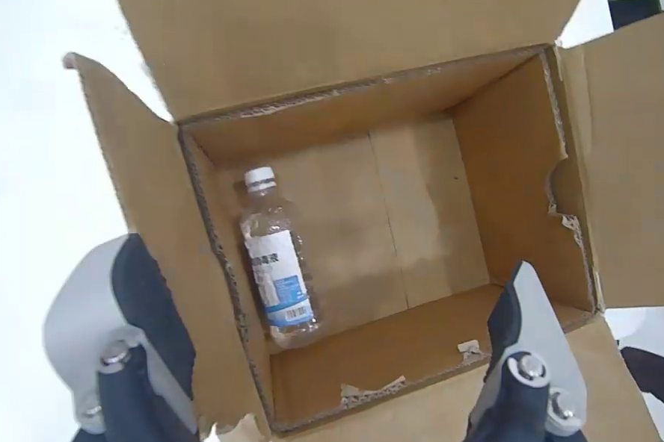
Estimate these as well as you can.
Operator: Vertically in the frame, which direction is the bottle from the cardboard box at (x=351, y=23): down or up?
Robot: down
Operator: Quick check: is the bottle more than 9 centimetres wide? (Y/N)
Robot: N
Operator: Using the cardboard box at (x=351, y=23) as the baseline, is the printed label farther from the camera or closer to it?
Robot: farther
